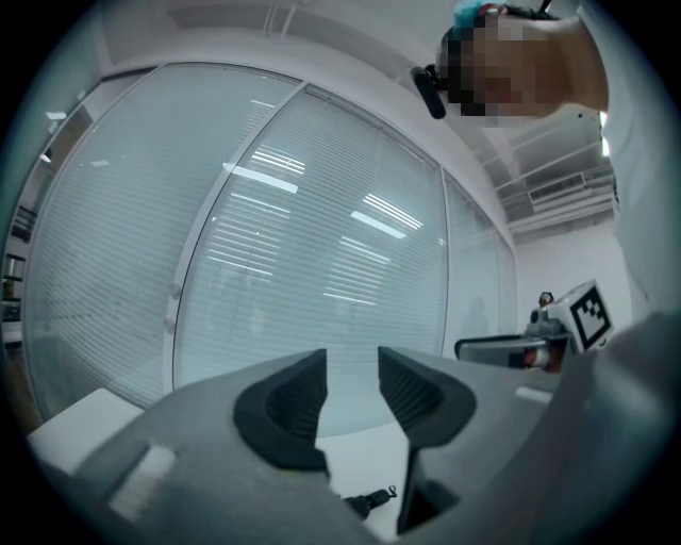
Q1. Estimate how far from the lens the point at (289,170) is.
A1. 54.6 centimetres

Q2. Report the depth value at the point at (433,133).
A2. 129.1 centimetres

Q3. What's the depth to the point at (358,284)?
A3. 60.8 centimetres

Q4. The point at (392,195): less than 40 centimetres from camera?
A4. no

